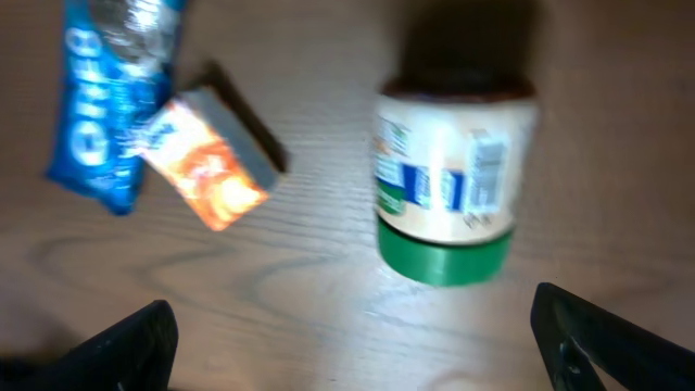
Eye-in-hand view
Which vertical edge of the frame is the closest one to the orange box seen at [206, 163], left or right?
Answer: Left
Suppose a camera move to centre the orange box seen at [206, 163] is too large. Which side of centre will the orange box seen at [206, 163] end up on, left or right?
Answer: Right
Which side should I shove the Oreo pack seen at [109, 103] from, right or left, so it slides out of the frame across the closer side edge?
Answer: Right
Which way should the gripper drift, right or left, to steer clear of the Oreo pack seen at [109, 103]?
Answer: Right
